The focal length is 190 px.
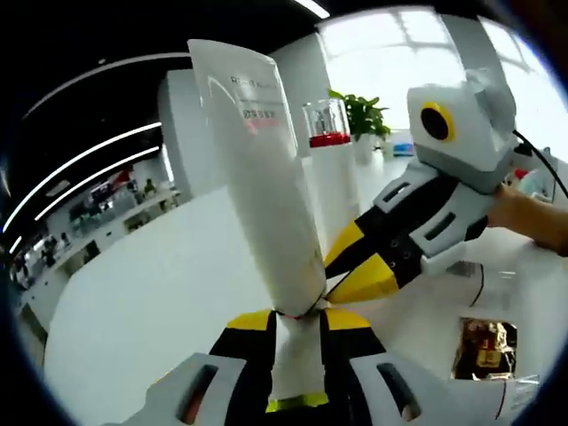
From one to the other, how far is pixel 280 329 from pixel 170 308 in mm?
133

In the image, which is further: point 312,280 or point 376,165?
point 376,165

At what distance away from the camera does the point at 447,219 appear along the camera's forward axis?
93mm

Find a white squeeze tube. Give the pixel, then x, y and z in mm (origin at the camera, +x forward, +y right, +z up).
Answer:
(257, 177), at (78, -15, 20)

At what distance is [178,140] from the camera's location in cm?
193.1

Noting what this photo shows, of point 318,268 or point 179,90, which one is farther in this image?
point 179,90

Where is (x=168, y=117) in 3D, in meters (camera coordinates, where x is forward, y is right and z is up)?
(1.858, -1.725, 1.468)

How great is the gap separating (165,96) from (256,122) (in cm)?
295.2

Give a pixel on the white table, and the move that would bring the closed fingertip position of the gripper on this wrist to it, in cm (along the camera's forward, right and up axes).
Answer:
[160, 302], offset (4.9, -16.0, -4.5)

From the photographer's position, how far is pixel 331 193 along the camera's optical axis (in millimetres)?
190

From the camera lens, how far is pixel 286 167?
0.085 metres

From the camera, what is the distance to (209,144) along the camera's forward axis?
89.38 inches

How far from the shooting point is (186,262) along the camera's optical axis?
256 mm

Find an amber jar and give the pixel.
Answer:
[484, 346]

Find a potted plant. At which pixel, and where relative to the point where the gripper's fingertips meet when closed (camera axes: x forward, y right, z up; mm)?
(368, 115), offset (578, 345, 541)

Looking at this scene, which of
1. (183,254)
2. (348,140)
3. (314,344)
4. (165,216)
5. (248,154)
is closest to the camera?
(248,154)

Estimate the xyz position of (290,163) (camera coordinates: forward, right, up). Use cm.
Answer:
(8.7, -0.1, 2.9)

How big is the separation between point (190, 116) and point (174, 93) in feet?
1.472

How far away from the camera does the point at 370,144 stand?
2.524 feet

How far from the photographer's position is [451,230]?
0.087 meters
